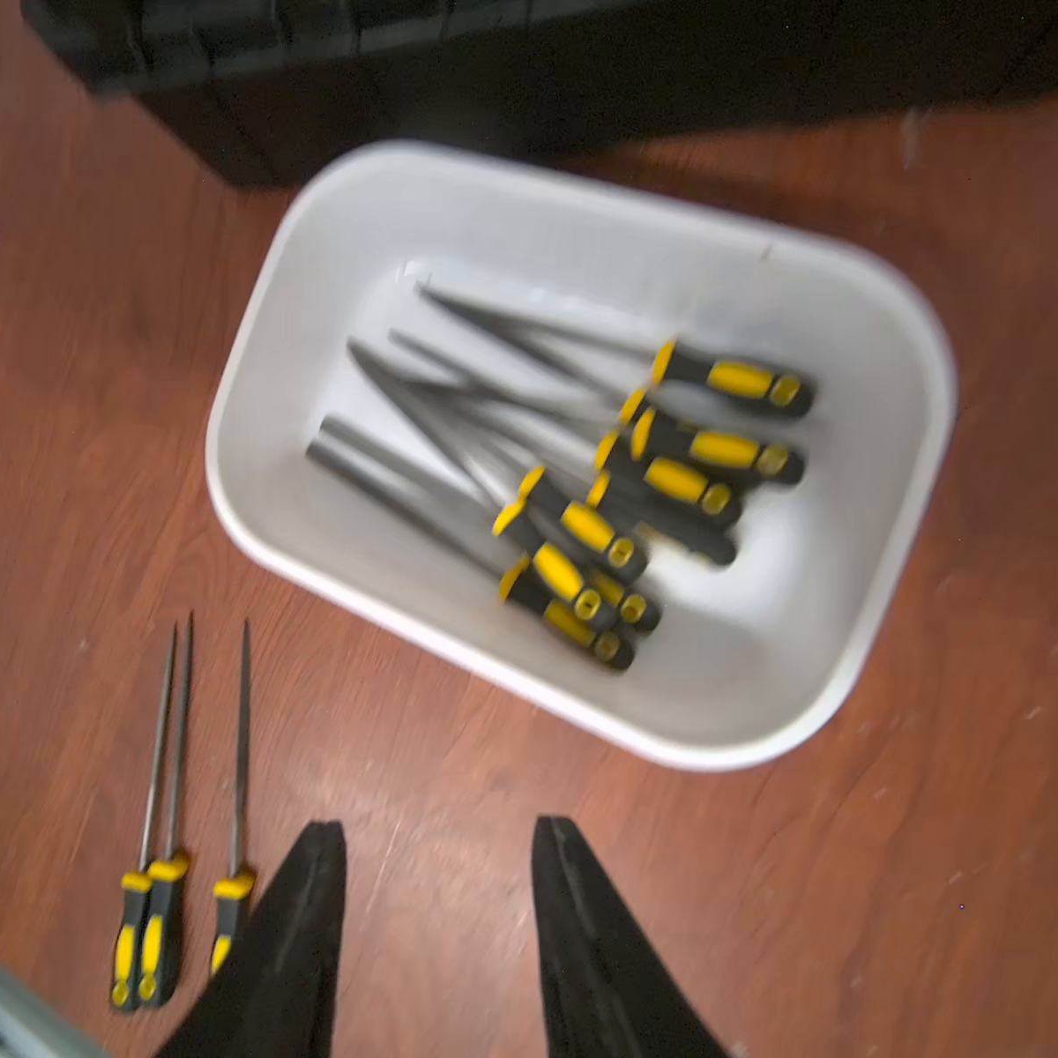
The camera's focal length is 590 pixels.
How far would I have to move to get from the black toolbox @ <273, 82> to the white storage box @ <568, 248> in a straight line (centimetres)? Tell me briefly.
Approximately 12.1cm.

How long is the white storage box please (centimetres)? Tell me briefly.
Around 25.5cm long.

